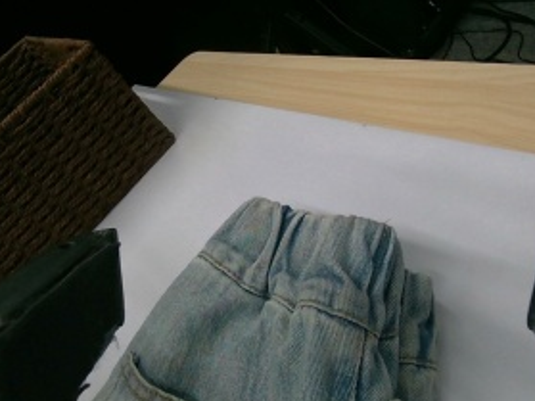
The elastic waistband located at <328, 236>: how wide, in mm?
44 millimetres
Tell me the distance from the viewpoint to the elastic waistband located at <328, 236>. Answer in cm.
17.7 centimetres
